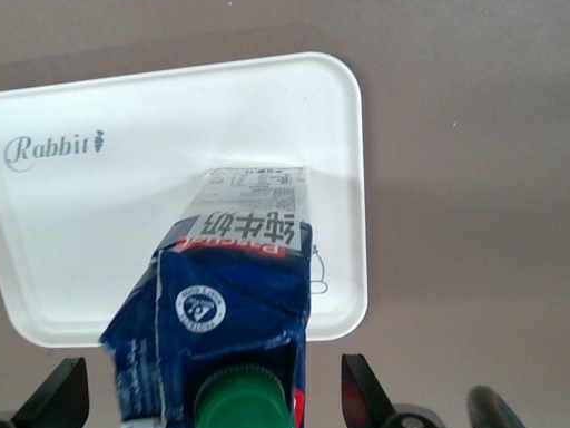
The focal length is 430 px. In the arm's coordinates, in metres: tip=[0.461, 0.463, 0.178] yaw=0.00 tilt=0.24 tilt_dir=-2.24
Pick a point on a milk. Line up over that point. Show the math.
Milk: at (219, 320)
Spot straight below the gripper: (214, 362)
Gap right in the picture ≈ 0.005 m
Gap up in the picture ≈ 0.026 m
Picture right, in the arm's axes = (cos(yaw), sin(yaw)) = (cos(0.00), sin(0.00)) = (1.000, 0.000)
Picture up, in the arm's axes = (-sin(yaw), cos(yaw)) = (0.000, 1.000)
Move = gap right × picture right + gap up × picture up = 0.005 × (1.000, 0.000) + 0.026 × (0.000, 1.000) = (0.005, 0.026) m
Goal = tip + move = (0.461, 0.463) + (0.005, 0.026) = (0.466, 0.489) m
Length of the move = √(0.005² + 0.026²) = 0.026 m
Lined up already (within 0.02 m)? 0.026 ≥ 0.02, so no
